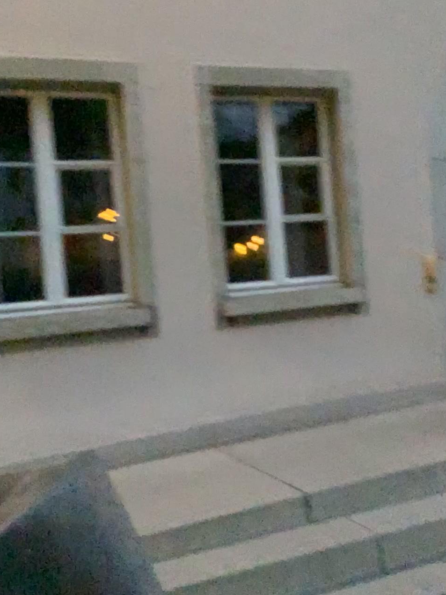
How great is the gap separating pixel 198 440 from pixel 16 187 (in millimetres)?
1814

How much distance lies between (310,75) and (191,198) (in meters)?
1.17

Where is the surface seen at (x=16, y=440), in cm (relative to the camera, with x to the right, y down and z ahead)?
(-111, 77, 414)

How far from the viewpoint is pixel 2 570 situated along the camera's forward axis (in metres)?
1.16

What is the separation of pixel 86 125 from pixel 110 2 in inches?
28.7

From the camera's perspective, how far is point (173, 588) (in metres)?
2.98

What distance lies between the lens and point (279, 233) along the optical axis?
488 cm

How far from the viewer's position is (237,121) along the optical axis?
480 centimetres

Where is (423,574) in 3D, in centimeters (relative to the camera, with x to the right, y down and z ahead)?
(83, 115, 311)

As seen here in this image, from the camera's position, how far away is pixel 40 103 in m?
4.37

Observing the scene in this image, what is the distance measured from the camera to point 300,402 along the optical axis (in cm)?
474

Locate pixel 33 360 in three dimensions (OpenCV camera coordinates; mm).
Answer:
(-1037, 341, 4186)

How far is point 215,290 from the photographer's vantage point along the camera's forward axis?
4.55 meters

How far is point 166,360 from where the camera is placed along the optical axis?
4450 millimetres

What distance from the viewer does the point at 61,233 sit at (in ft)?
14.6

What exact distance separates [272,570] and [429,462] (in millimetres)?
1102

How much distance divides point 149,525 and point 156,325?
140 centimetres

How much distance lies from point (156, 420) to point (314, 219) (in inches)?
65.1
